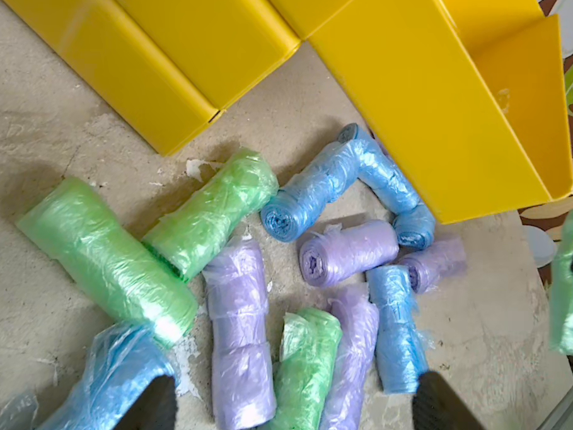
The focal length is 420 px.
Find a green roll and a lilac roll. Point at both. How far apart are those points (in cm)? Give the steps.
Green roll: pixel (73, 226), depth ~ 22.1 cm
Lilac roll: pixel (237, 292), depth ~ 27.3 cm
Difference in the image plane ~ 9.1 cm
Depth difference = 27.3 - 22.1 = 5.2 cm
Distance = sqrt(difference in the image plane**2 + depth difference**2) = sqrt(9.1**2 + 5.2**2) = 10.5 cm
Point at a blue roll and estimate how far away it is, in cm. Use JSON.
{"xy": [401, 360], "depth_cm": 35.6}
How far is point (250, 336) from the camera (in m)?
0.270
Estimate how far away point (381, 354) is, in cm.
36.4
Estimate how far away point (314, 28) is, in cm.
18.8
